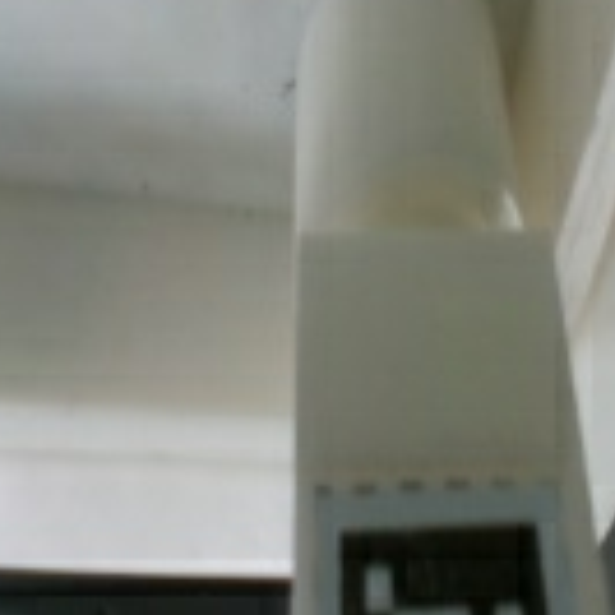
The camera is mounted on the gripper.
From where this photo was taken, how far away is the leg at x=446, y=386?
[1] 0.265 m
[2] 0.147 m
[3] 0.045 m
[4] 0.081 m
[4] 0.081 m
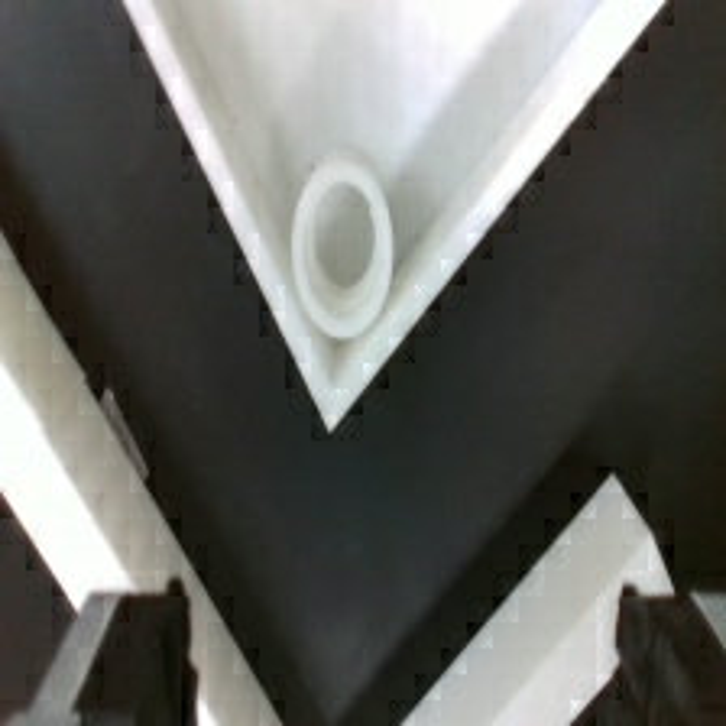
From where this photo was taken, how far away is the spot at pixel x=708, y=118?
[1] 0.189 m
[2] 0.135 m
[1] 0.189 m
